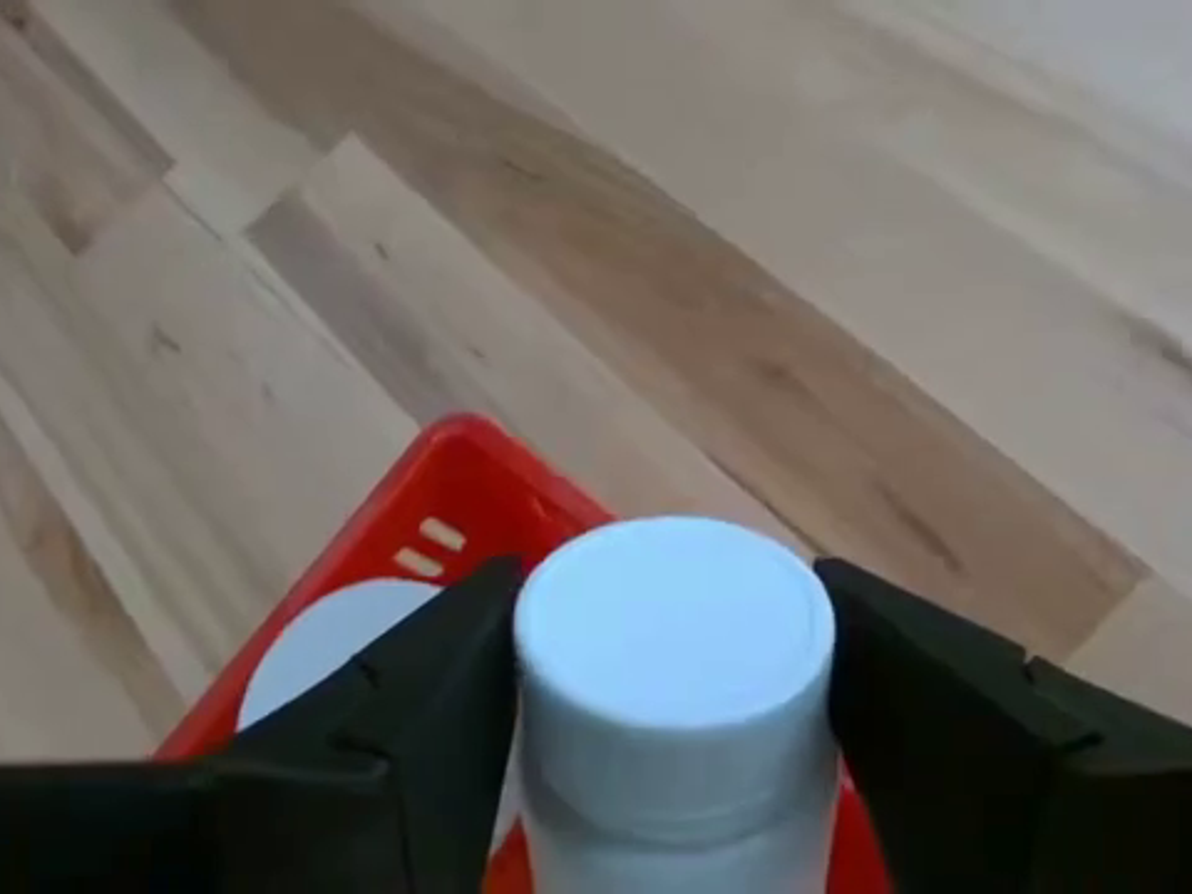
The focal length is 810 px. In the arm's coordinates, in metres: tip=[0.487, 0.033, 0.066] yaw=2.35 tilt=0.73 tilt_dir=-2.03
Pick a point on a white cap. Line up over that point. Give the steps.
White cap: pixel (676, 634)
Spot straight below the gripper: (675, 585)
Error right in the picture ≈ 0.004 m
Error up in the picture ≈ -0.008 m
Picture right, in the arm's axes = (cos(yaw), sin(yaw)) = (cos(2.35), sin(2.35)) = (-0.703, 0.711)
Picture up, in the arm's axes = (-sin(yaw), cos(yaw)) = (-0.711, -0.703)
Move = error right × picture right + error up × picture up = 0.004 × (-0.703, 0.711) + (-0.008) × (-0.711, -0.703) = (0.003, 0.008) m
New position = tip + move = (0.487, 0.033) + (0.003, 0.008) = (0.490, 0.041) m
Distance to move = √(0.003² + 0.008²) = 0.009 m
Already lined up (within 0.02 m)? 0.009 < 0.02, so yes
